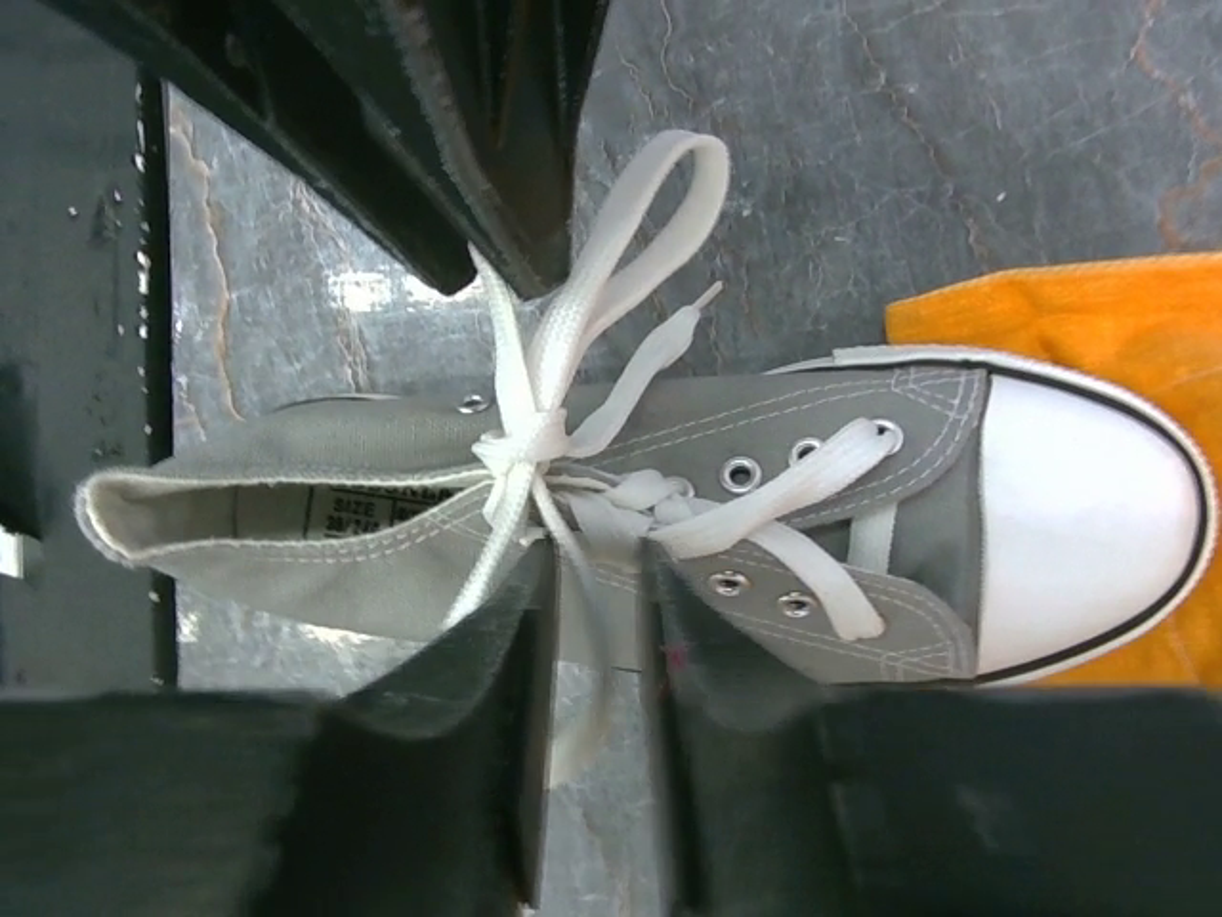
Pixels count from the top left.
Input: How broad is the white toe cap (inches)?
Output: 1.9 in
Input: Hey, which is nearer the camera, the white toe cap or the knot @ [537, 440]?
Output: The knot
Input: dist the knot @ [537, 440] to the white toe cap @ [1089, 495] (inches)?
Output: 4.8 in
